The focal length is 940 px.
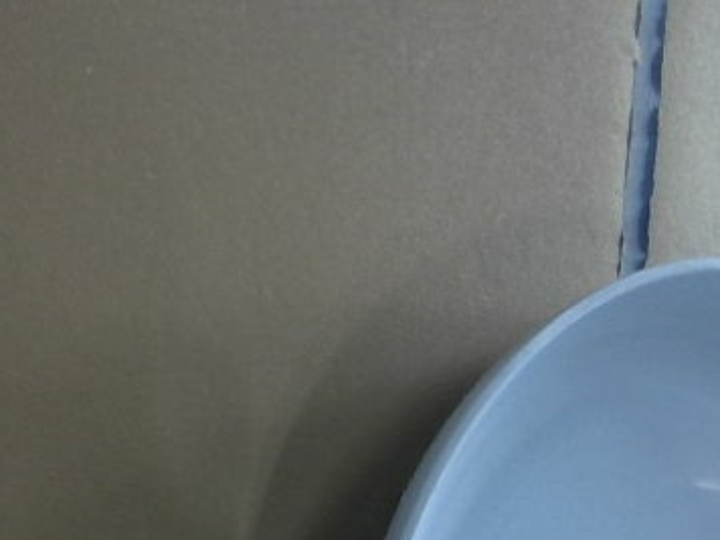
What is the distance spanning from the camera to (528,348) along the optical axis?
0.199 metres

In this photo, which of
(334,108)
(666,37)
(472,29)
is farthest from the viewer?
(666,37)

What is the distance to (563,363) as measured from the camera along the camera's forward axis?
0.718 feet

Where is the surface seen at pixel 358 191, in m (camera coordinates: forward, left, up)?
(0.211, 0.000, 0.017)

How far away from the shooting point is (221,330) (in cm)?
19.2

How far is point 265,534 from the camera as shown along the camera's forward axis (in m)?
0.194

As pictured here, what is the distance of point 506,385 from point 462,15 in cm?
8.9

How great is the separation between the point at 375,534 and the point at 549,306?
2.83 inches

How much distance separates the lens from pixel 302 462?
200 millimetres

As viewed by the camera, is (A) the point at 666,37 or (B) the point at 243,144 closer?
(B) the point at 243,144

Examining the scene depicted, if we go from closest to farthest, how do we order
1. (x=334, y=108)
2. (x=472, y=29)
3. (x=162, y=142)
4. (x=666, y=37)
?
1. (x=162, y=142)
2. (x=334, y=108)
3. (x=472, y=29)
4. (x=666, y=37)

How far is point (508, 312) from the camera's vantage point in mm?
231

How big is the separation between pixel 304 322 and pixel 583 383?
7.2 centimetres

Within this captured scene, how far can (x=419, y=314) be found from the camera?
218mm

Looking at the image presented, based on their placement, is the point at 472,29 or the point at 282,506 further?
the point at 472,29

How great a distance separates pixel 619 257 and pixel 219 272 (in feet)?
0.364

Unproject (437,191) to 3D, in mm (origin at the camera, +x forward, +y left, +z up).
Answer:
(222, -18, 18)

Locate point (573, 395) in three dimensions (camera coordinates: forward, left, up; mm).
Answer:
(228, -50, -30)

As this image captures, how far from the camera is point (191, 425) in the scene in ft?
0.615

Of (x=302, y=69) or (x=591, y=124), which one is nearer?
(x=302, y=69)

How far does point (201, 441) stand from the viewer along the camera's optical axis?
0.617 ft

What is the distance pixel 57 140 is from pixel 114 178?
0.013 meters

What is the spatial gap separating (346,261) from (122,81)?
0.061 metres
